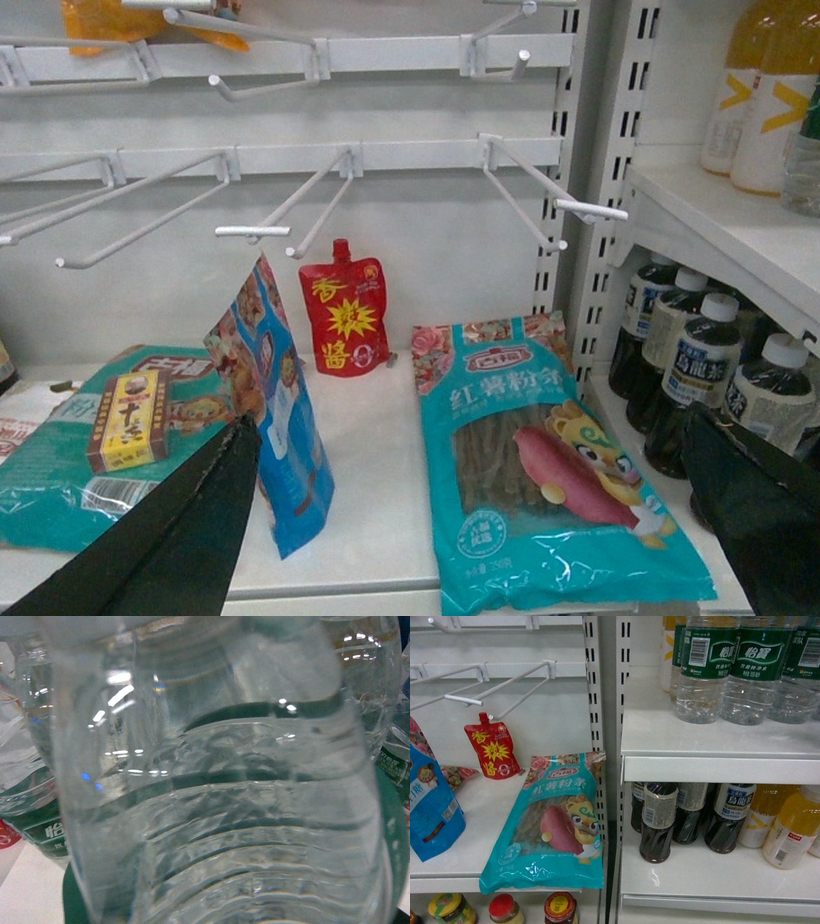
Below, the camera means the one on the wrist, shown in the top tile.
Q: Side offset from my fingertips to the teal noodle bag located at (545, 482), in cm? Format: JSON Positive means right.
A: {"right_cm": 10.0}
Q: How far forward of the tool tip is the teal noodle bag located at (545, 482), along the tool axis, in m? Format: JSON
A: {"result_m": 0.230}
